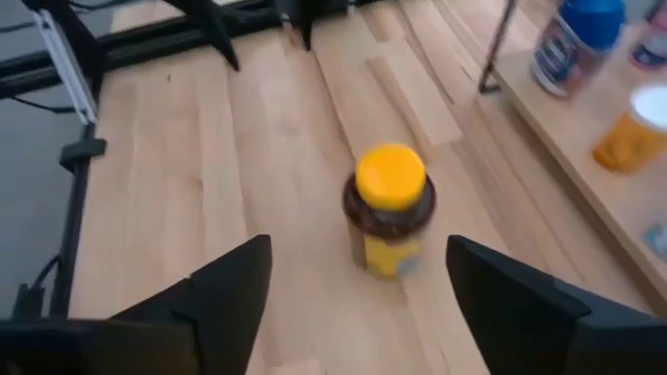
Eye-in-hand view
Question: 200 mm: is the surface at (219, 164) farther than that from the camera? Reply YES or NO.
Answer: YES

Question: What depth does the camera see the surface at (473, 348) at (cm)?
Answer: Around 29.1 cm

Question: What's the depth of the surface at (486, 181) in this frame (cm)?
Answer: Around 37.1 cm

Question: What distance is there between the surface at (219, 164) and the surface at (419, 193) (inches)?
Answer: Around 11.0 in

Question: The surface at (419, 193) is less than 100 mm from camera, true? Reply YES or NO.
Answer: NO

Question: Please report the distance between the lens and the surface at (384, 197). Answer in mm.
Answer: Around 228 mm

